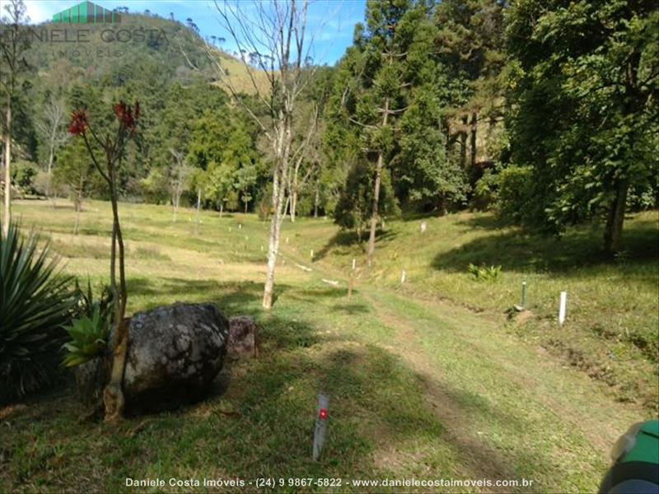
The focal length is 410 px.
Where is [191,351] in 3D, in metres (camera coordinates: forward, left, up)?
(4.37, 1.47, -1.11)

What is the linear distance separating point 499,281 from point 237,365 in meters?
11.2

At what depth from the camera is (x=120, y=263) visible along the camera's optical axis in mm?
4188

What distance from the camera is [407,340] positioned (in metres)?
8.94

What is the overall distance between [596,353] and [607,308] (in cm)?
189

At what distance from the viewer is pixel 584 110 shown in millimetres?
12445

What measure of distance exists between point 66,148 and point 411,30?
144ft

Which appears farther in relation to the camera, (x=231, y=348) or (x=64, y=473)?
(x=231, y=348)

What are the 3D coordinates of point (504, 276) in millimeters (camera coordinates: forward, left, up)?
(14844, -6325, -1057)

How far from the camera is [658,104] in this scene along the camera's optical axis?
11.3 meters

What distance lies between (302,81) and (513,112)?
439 inches

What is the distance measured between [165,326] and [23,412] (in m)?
1.99

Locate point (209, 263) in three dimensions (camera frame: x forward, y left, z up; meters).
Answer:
(22.59, 6.59, -0.93)

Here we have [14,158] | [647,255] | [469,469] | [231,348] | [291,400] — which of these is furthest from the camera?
[14,158]

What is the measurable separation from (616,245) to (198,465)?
14.5 metres

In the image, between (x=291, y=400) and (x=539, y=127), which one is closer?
(x=291, y=400)

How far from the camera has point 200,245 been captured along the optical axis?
30.3 meters

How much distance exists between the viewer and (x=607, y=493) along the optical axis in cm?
176

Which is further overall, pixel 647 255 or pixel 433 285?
pixel 433 285

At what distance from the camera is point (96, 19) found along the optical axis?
157 feet

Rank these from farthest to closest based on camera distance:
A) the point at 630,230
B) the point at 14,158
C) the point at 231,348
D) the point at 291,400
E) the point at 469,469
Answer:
the point at 14,158 > the point at 630,230 > the point at 231,348 > the point at 291,400 > the point at 469,469

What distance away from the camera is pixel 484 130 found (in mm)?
36000

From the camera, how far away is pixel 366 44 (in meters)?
22.4
